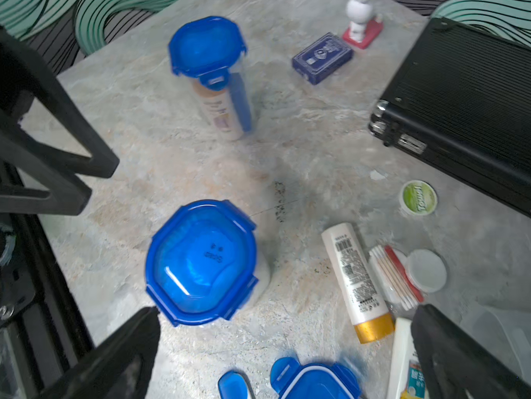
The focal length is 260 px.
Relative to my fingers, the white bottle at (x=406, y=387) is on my right.
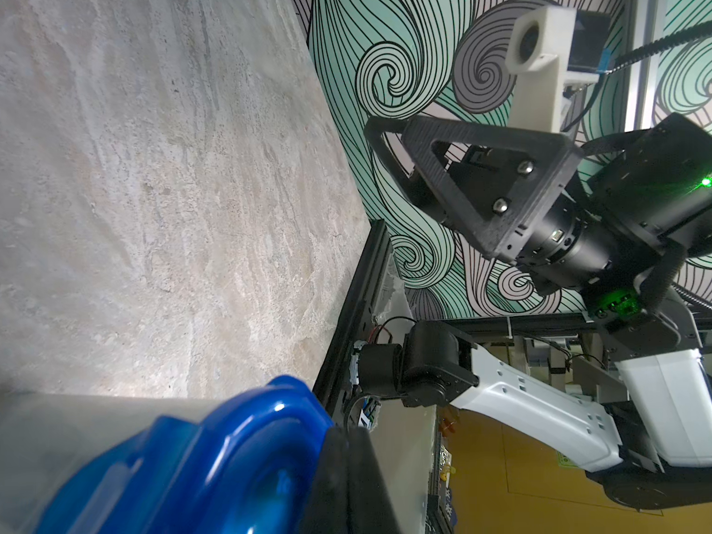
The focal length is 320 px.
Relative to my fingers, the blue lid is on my left.
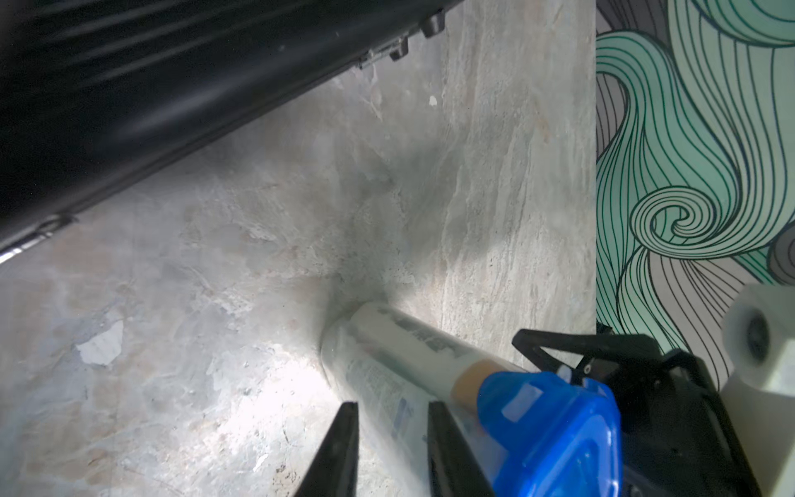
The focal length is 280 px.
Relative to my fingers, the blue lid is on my right.
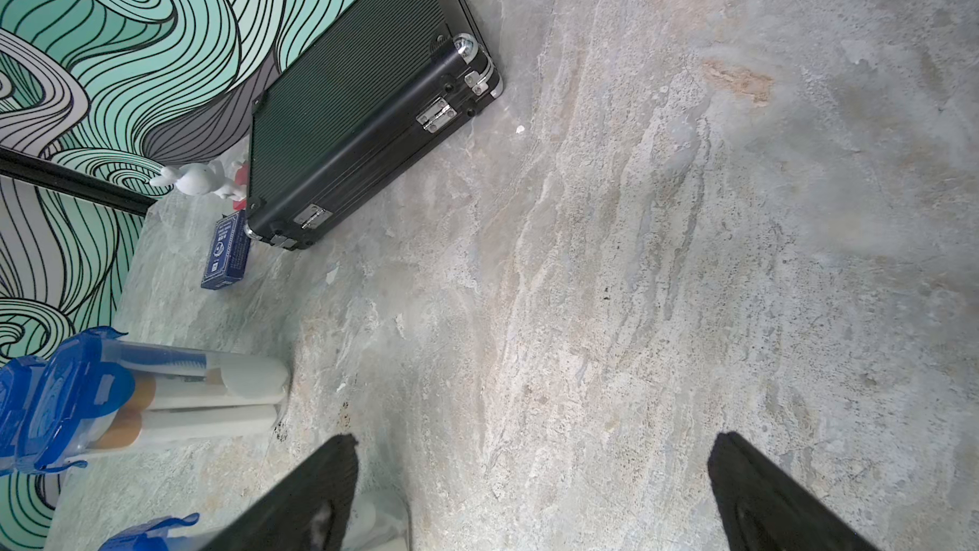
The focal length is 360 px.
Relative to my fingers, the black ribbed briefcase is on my left.
